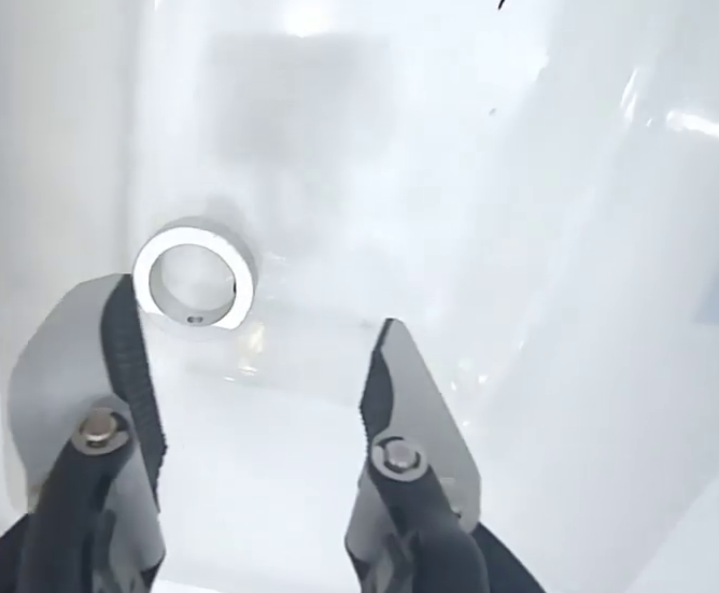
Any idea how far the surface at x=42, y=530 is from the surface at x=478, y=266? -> Approximately 18.8 centimetres.
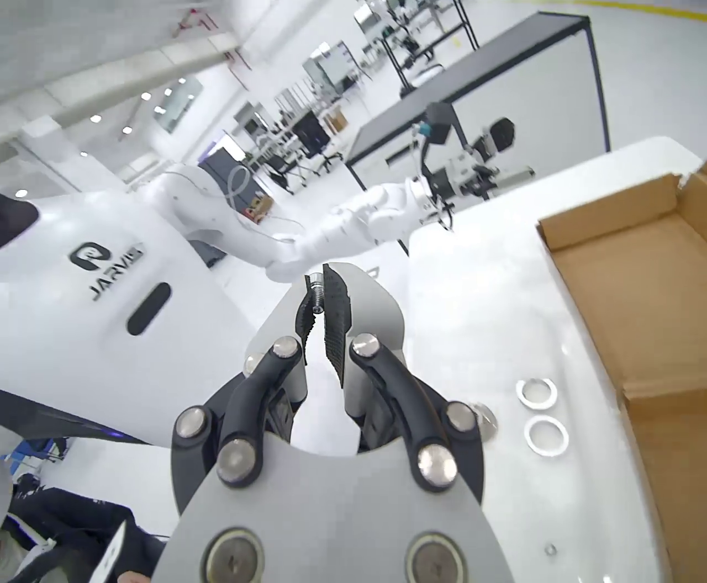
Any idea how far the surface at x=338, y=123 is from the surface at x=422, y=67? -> Approximately 150.7 centimetres.
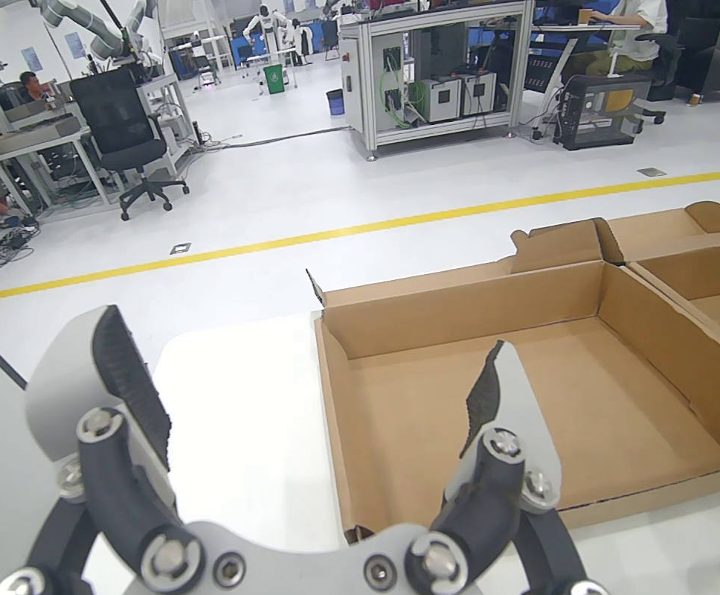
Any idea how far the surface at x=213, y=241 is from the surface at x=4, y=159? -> Approximately 237.1 centimetres.
